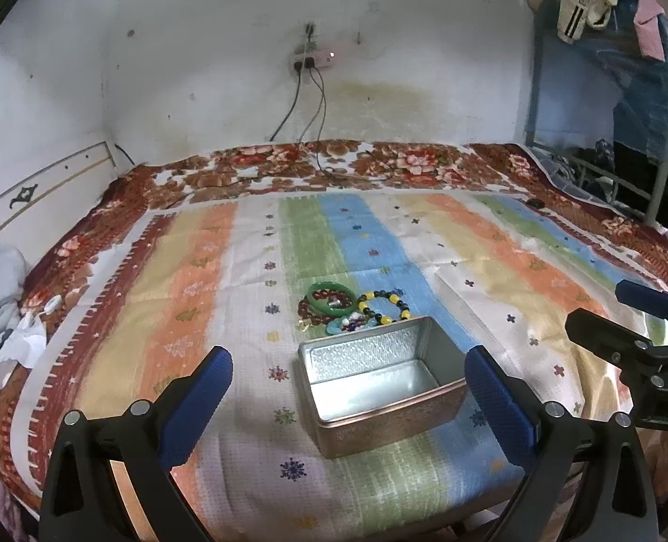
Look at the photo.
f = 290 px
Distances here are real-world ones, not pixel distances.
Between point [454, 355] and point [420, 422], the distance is 7.2 cm.
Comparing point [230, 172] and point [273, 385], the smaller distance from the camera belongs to point [273, 385].
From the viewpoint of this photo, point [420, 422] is 22.1 cm away.
